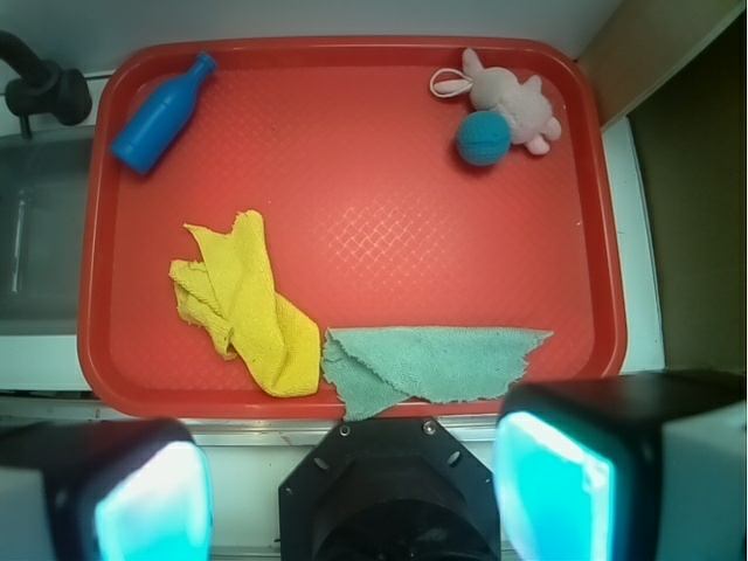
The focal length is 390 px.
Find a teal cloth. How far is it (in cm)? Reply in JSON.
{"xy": [433, 362], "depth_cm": 28.0}
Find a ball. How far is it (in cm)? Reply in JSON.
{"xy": [482, 138], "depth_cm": 28.0}
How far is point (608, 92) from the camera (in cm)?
29.3
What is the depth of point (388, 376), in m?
0.28
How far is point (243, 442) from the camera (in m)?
0.29
